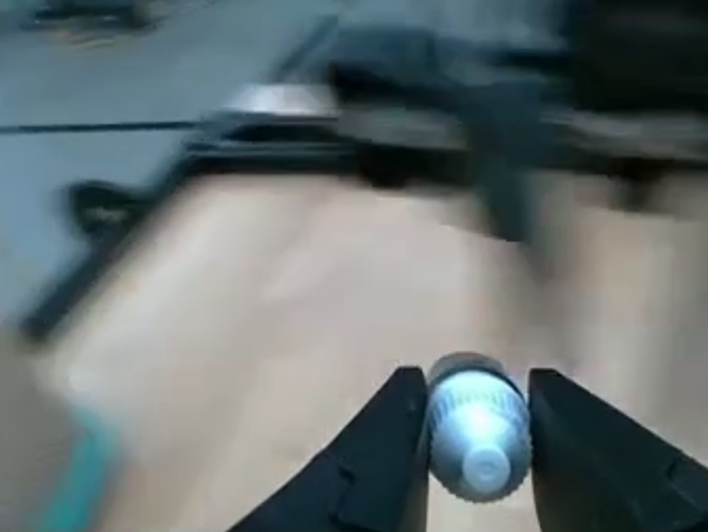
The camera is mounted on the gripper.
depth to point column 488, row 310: 39.8 cm.
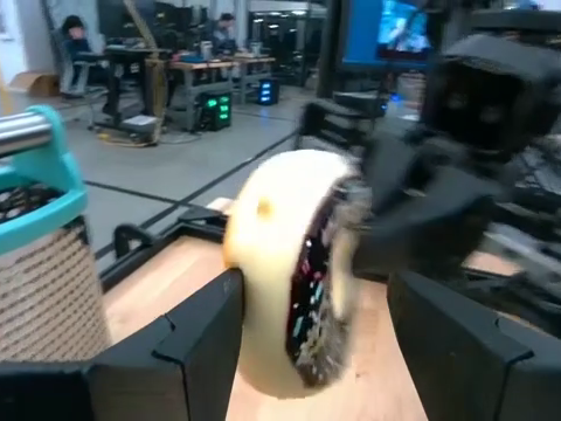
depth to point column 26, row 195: 29.2 cm.
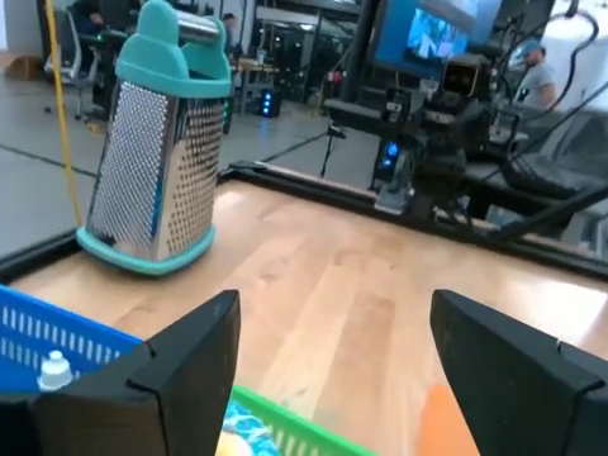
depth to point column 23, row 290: 37.3 cm.
